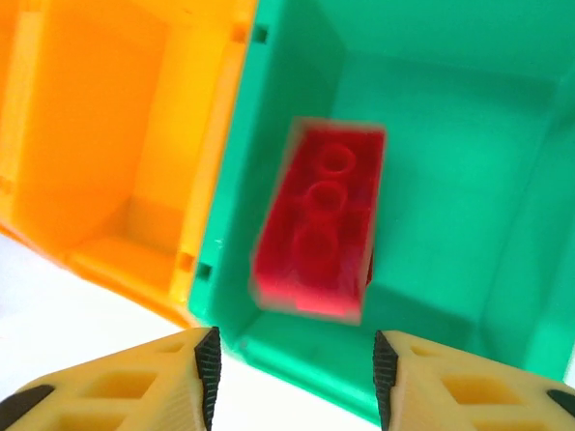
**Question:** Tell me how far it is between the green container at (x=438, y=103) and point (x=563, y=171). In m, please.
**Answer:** 0.073 m

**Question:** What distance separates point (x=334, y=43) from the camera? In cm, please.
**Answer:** 17.4 cm

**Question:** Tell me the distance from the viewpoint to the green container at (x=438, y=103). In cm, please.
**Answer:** 17.8 cm

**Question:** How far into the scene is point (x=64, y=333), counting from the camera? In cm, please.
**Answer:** 29.5 cm

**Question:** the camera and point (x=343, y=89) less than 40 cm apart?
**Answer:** yes

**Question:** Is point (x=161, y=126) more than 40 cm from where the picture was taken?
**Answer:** no

